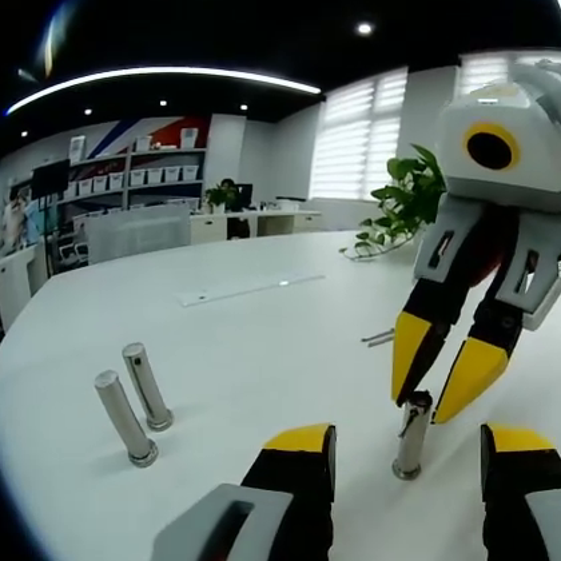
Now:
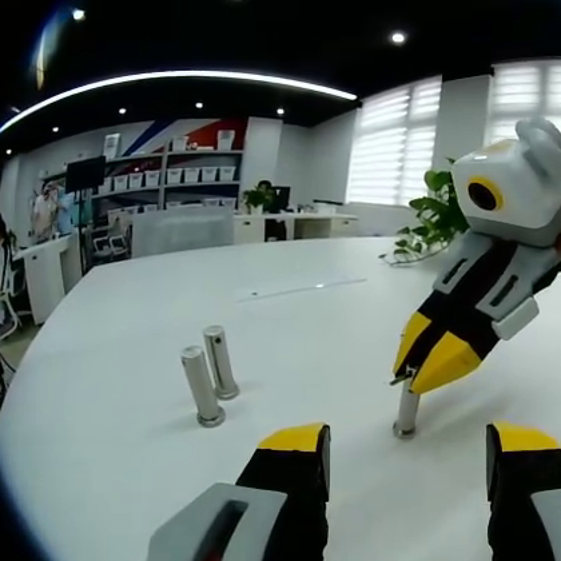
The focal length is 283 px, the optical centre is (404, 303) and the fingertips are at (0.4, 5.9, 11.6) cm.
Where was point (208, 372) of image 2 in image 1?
[130, 401]
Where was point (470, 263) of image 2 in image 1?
[460, 240]
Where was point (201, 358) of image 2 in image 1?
[116, 386]
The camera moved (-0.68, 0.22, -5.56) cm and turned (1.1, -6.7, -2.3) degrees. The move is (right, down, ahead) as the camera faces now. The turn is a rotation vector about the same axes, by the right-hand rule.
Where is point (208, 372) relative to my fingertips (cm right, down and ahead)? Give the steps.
Match in image 1: (130, 401)
Lens distortion: too large to triangulate
Estimated depth ≈ 17.6 cm
Right of the camera ≈ -15.2 cm
Down from the camera ≈ 5.4 cm
Offset = (right, down, depth) − fingertips = (-15.2, 5.4, 17.6) − (0.4, 5.9, 11.6) = (-15.6, -0.5, 6.0) cm
If I closed now, would that point be between the fingertips? no
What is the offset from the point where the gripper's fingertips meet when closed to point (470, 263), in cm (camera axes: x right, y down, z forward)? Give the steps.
Match in image 1: (460, 240)
Lens distortion: too large to triangulate
Estimated depth ≈ 20.4 cm
Right of the camera = (x − centre x) × depth / focal length = (470 − 404) × 20.4 / 283 = 4.8 cm
Down from the camera = (y − centre y) × depth / focal length = (263 − 303) × 20.4 / 283 = -2.9 cm
Offset = (right, down, depth) − fingertips = (4.8, -2.9, 20.4) − (0.4, 5.9, 11.6) = (4.4, -8.8, 8.8) cm
If I closed now, would that point be between the fingertips? no
